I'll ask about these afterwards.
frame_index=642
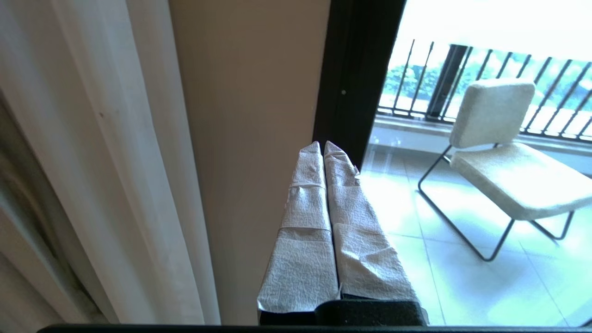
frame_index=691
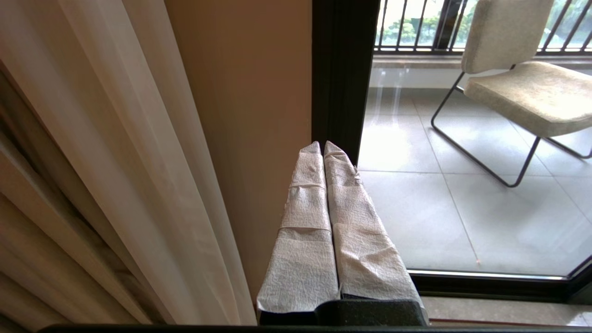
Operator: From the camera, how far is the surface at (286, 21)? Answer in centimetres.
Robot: 40.6
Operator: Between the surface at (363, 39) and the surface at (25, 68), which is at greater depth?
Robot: surface at (363, 39)
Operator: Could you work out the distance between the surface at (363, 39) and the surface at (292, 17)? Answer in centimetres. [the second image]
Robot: 11.2
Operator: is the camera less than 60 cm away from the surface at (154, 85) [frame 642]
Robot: Yes.
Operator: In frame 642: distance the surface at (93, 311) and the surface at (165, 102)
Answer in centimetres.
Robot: 47.5
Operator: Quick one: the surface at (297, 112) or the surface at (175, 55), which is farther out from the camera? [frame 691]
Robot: surface at (297, 112)
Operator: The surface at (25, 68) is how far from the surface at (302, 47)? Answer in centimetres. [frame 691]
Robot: 32.7
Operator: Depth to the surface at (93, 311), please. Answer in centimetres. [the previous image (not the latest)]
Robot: 58.5
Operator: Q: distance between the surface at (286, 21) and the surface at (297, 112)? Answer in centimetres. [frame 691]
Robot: 14.4
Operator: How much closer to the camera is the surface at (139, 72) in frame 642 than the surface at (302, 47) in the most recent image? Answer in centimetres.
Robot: 7.9
